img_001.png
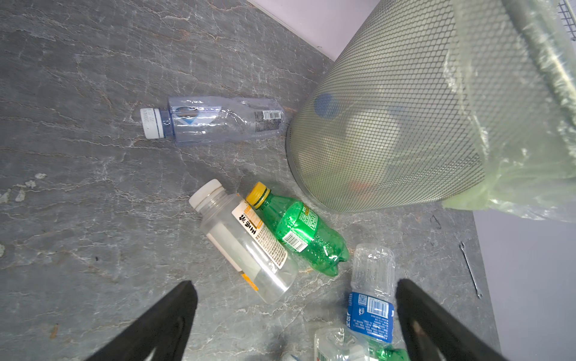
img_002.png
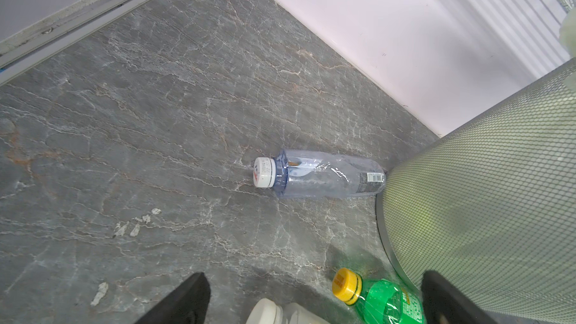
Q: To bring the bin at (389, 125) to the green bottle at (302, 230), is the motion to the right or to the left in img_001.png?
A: left
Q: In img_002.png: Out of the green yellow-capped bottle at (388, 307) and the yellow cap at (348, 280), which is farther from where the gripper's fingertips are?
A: the green yellow-capped bottle
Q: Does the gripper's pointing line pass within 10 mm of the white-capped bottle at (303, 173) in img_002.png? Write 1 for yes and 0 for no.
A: 0
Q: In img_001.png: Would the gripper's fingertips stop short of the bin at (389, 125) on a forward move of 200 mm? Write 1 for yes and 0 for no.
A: 0
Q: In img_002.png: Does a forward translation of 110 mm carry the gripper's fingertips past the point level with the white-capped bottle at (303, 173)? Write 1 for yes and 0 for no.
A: 0
